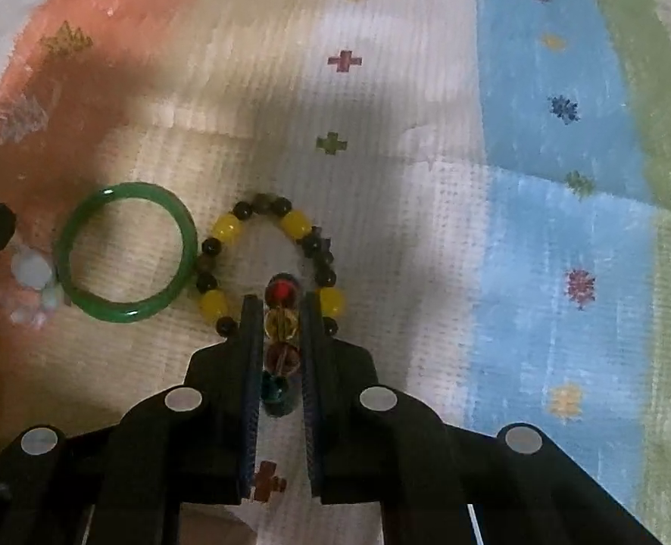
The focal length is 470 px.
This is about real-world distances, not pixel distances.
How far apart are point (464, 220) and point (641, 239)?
118mm

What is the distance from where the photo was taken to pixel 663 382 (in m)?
0.21

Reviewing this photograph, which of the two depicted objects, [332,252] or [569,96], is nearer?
[332,252]

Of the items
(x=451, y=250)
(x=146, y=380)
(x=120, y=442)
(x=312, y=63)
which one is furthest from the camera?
(x=312, y=63)

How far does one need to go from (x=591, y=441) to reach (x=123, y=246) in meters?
0.26

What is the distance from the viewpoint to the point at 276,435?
0.20m

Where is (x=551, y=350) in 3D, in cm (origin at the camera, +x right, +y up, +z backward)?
(10.8, -4.2, -21.4)

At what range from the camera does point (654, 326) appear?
0.725 ft

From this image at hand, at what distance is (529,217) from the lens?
231 millimetres

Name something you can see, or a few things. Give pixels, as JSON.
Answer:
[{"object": "green bangle", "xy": [123, 250]}, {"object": "multicoloured bead bracelet", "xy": [281, 319]}]

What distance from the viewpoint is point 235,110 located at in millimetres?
241

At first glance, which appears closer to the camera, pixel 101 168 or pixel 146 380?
pixel 146 380

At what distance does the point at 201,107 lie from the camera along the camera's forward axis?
24.0 centimetres

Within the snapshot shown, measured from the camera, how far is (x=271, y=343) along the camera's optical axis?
124 millimetres

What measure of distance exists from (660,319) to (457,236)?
13.8 cm

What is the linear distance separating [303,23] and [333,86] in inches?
2.18

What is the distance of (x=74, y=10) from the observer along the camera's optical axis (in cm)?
25.6

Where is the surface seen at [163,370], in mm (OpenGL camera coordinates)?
(-77, -47, -201)
